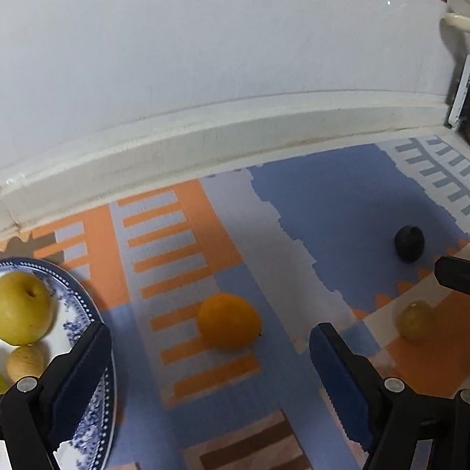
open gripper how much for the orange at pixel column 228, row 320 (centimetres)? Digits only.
4

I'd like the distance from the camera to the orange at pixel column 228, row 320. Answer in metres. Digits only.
0.16

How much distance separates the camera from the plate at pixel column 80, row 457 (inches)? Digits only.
5

